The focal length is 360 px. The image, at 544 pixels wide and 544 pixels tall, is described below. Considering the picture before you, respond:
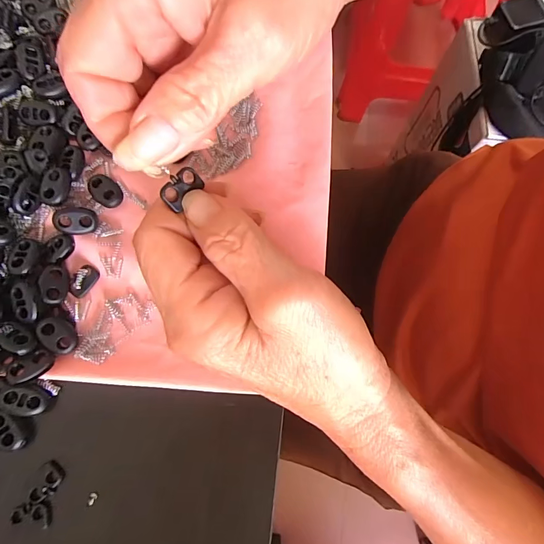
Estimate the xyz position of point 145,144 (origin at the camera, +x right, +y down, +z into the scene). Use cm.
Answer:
(-4.4, -4.4, 12.5)

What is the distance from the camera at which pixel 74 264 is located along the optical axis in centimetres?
20.3

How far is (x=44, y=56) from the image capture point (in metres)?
0.215

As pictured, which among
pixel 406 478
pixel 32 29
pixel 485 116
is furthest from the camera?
pixel 485 116

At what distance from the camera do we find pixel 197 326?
12.3 cm

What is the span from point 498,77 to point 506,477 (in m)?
0.580

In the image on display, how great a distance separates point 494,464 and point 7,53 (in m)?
0.353

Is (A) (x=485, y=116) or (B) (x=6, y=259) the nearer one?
(B) (x=6, y=259)

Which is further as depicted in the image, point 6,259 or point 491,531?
point 6,259

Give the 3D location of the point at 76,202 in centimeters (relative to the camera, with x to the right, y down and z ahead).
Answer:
(-11.1, -3.9, 20.4)

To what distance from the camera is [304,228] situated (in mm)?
205

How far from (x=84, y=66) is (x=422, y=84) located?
985mm

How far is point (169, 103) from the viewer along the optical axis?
0.394ft

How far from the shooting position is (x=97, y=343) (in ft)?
0.618

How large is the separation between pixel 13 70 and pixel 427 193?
0.324 metres

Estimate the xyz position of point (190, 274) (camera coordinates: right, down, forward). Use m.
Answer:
(-0.029, 0.001, 0.129)

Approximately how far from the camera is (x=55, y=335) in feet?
0.603

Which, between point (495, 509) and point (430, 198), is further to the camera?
point (430, 198)

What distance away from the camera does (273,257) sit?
0.125 metres

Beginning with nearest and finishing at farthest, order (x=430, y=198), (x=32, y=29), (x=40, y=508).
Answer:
(x=40, y=508), (x=32, y=29), (x=430, y=198)

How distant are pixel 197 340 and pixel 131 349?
0.280 feet

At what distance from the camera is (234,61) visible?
0.115m

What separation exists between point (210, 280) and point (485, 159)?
0.292m
